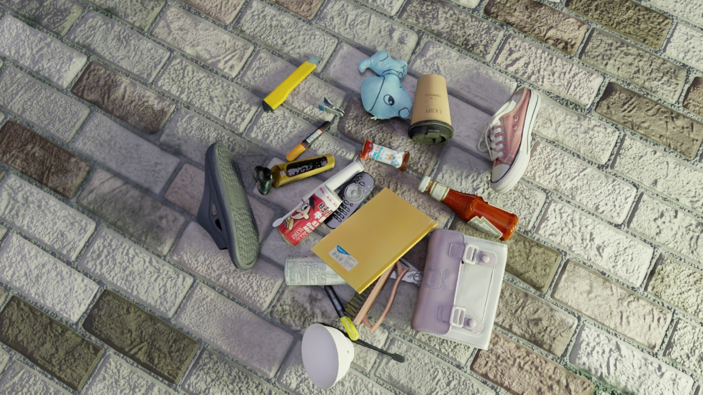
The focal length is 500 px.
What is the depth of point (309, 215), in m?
0.972
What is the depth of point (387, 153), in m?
1.036
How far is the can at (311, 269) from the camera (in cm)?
98.5
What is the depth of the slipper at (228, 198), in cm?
99.9
